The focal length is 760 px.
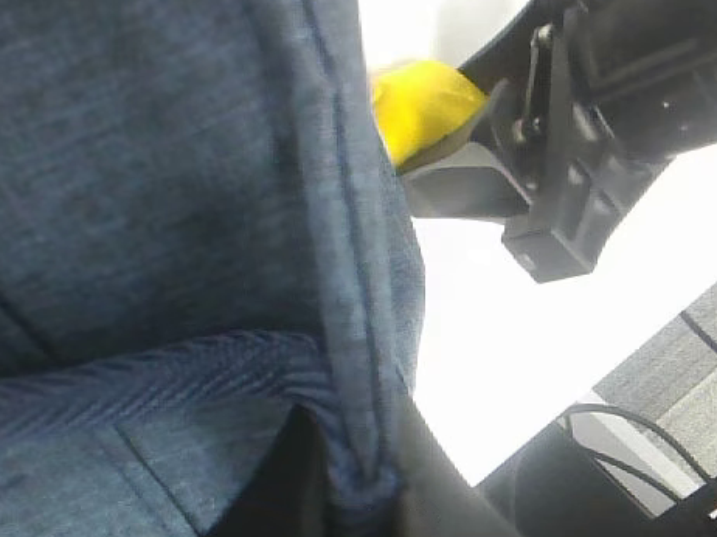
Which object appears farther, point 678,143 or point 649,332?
point 649,332

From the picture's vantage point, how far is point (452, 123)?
295mm

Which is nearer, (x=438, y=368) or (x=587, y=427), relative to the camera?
(x=438, y=368)

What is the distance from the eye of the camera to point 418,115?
0.297m

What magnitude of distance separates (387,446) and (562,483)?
647mm

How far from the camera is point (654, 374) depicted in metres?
1.475

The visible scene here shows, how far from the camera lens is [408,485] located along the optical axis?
0.302 feet

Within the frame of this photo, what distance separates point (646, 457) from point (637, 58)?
1.905 feet

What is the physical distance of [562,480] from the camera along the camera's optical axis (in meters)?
0.702

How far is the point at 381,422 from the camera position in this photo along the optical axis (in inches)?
4.12

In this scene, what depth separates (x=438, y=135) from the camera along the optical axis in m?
0.297

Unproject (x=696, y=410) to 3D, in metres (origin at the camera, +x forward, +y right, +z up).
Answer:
(1.522, 0.656, -0.276)

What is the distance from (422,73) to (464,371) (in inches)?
5.36

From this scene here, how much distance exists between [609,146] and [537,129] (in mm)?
23

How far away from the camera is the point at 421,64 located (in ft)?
1.013

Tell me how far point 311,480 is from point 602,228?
18.8cm

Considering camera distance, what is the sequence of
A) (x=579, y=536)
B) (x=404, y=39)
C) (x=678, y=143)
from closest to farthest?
(x=678, y=143) < (x=404, y=39) < (x=579, y=536)

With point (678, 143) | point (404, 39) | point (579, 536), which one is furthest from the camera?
point (579, 536)

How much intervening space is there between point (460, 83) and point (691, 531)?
0.485 metres

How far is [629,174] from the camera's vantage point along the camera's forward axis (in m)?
0.254

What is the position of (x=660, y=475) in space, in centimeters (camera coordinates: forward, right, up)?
(69.6, 26.8, -18.4)

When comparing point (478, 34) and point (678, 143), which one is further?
point (478, 34)

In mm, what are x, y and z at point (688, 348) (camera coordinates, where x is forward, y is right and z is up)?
(1496, 632, -153)
